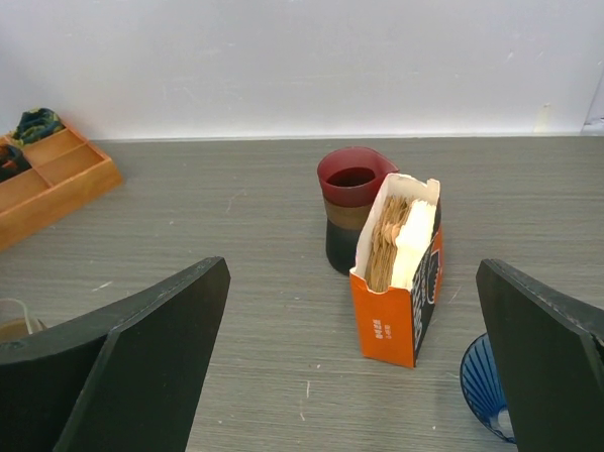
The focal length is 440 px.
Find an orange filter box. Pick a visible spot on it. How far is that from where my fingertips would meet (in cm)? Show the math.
Where the fingertips would meet: at (349, 268), depth ~ 14.9 cm
Orange filter box: at (391, 311), depth ~ 35.8 cm
Ahead = object depth - fingertip depth = 35.8 - 14.9 = 20.9 cm
Right of the fingertips ~ 3.0 cm
Down from the fingertips ~ 6.0 cm
Distance = sqrt(ahead**2 + right**2 + down**2) = sqrt(20.9**2 + 3.0**2 + 6.0**2) = 22.0 cm
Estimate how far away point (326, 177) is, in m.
0.471
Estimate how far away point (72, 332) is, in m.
0.083
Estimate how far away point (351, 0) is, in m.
0.620
